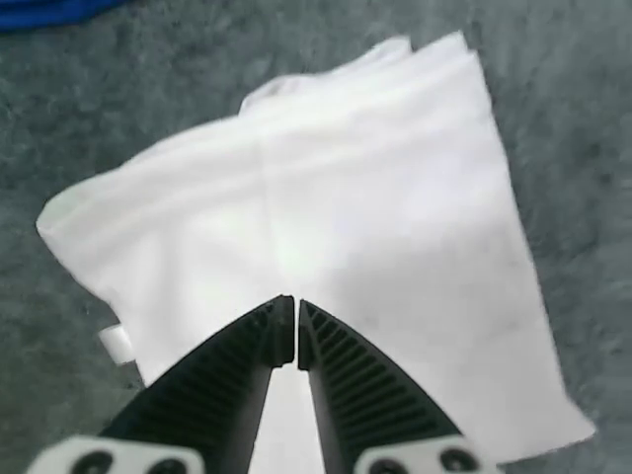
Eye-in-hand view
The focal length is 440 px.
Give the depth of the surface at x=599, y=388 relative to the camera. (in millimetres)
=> 207 millimetres
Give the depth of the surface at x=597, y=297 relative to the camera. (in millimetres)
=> 192 millimetres
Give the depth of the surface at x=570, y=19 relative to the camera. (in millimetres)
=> 156 millimetres
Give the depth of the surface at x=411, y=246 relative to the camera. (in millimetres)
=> 174 millimetres
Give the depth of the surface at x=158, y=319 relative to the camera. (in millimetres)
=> 182 millimetres
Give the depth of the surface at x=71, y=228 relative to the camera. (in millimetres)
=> 169 millimetres
